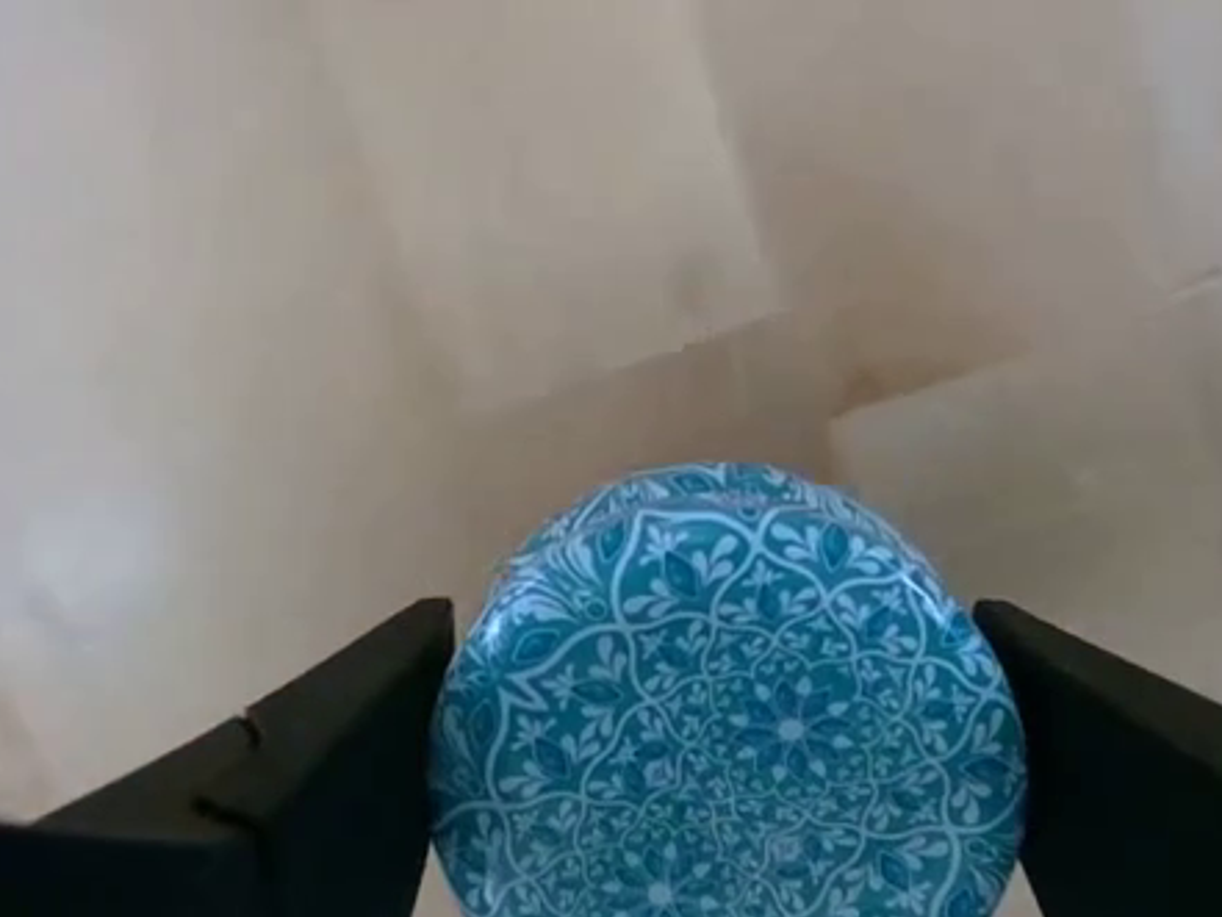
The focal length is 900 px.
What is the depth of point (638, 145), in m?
0.112
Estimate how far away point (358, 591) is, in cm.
13.2
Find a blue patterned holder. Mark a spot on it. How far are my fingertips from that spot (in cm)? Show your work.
Where the fingertips would meet: pixel (720, 646), depth ≈ 10.9 cm
Blue patterned holder: pixel (727, 777), depth ≈ 8.3 cm
Ahead = object depth - fingertip depth = 8.3 - 10.9 = -2.6 cm
Right of the fingertips ≈ -0.2 cm
Down from the fingertips ≈ 0.8 cm
Distance = √(ahead² + right² + down²) = √((-2.6)² + (-0.2)² + 0.8²) = 2.7 cm
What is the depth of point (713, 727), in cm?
8.2
